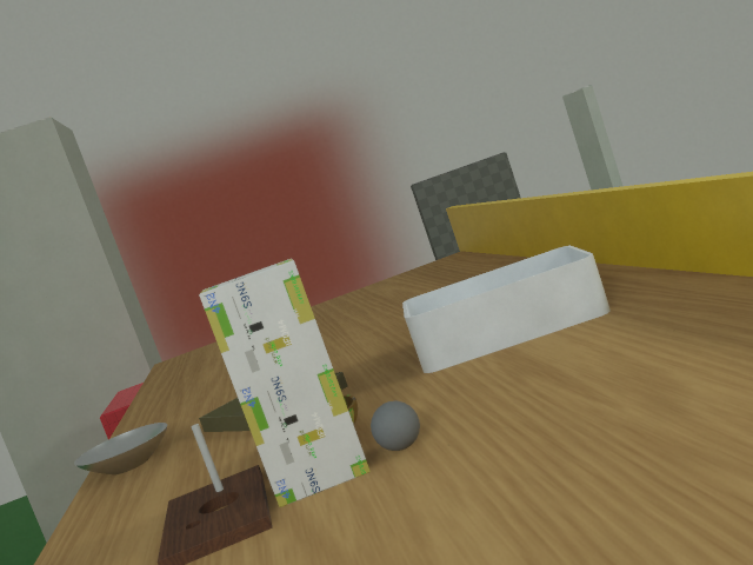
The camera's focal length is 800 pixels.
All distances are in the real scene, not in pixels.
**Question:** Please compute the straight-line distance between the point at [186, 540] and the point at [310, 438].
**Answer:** 0.124 m.

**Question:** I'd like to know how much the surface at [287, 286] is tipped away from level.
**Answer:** 90 degrees.

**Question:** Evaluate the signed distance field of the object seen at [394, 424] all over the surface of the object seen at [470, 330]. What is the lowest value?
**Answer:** 0.204 m.

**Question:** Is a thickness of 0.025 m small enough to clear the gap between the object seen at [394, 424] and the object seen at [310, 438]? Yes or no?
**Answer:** No.

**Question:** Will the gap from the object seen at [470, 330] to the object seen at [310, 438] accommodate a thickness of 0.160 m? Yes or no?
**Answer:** Yes.

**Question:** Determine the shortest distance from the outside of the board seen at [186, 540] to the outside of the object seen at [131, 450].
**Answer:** 0.195 m.

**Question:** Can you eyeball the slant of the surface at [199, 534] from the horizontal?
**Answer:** 0 degrees.

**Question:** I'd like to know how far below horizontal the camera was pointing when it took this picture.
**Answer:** 7 degrees.

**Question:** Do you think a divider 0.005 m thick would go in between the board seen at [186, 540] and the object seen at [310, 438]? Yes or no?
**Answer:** Yes.

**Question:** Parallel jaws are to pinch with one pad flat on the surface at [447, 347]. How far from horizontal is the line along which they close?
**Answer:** 0 degrees.

